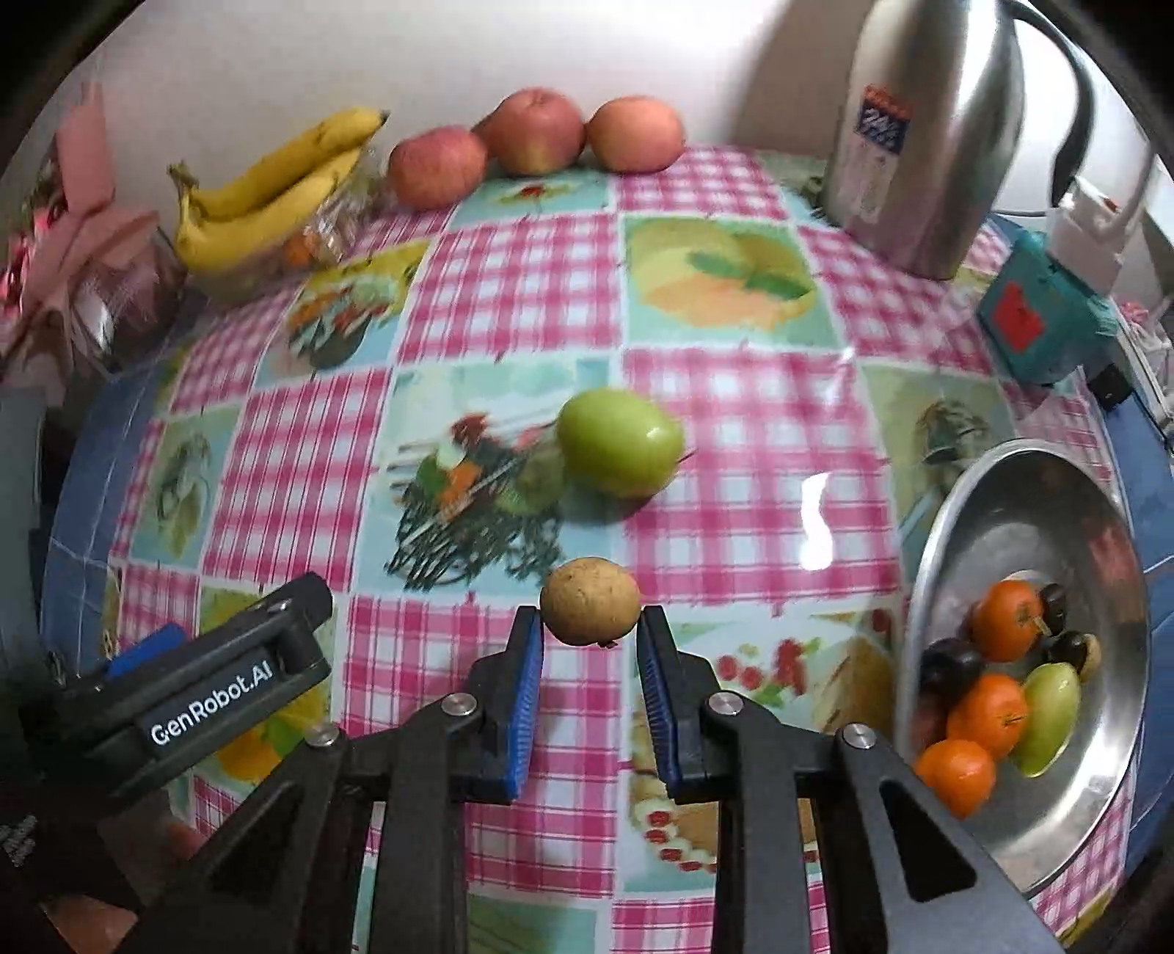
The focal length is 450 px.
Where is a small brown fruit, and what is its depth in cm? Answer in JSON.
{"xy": [589, 600], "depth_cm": 11.1}
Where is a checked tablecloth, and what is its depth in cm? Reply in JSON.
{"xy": [514, 294], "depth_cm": 22.7}
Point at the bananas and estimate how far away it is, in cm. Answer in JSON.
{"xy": [272, 191], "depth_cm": 23.2}
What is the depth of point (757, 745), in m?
0.064
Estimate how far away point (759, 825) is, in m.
0.047
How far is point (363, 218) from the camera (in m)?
0.271
